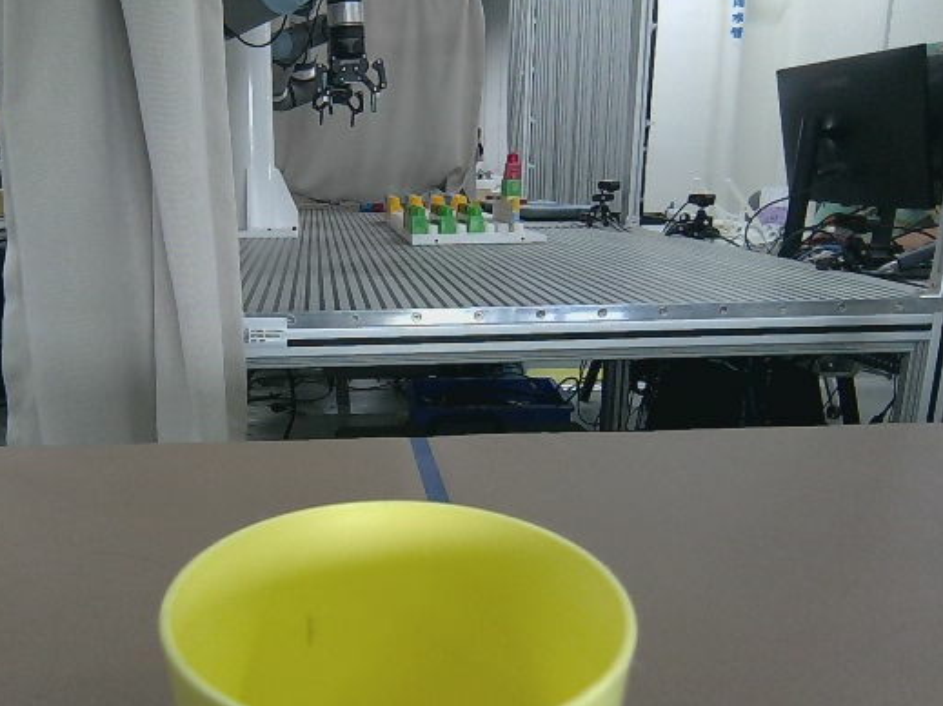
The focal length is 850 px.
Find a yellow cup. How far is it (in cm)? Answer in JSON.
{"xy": [386, 659], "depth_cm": 18.3}
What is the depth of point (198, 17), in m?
0.923
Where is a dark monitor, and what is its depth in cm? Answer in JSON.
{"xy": [849, 160], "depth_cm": 185.0}
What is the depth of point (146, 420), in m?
1.019
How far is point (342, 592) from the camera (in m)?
0.177
